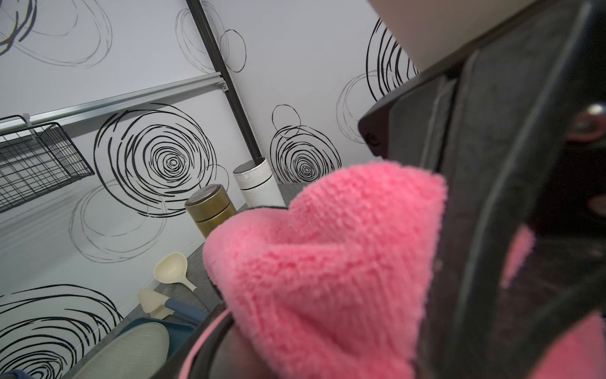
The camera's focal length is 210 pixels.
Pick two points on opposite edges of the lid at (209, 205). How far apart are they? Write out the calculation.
Physical size ≈ 5.2 cm
Opposite edges: (199, 189), (216, 215)
Size in pixels = √((216 - 199)² + (215 - 189)²) = 31 px
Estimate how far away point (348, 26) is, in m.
0.541
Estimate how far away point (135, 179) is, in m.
0.572
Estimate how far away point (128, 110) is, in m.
0.559
